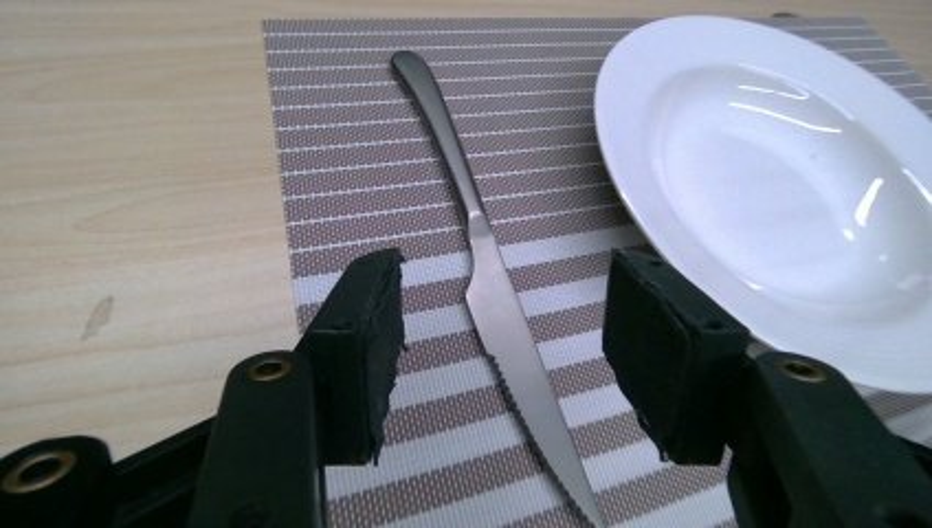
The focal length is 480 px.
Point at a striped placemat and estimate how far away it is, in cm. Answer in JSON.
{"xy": [458, 476], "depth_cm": 16.1}
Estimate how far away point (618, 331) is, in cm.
9.7
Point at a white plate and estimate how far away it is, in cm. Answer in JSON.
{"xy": [768, 148], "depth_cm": 26.4}
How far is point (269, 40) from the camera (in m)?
0.238
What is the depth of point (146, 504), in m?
0.062
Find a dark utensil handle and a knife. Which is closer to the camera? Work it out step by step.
Dark utensil handle: pixel (409, 67), depth ≈ 24.1 cm
Knife: pixel (493, 302), depth ≈ 19.2 cm
Compare the depths: 19.2 < 24.1
Closer to the camera: knife
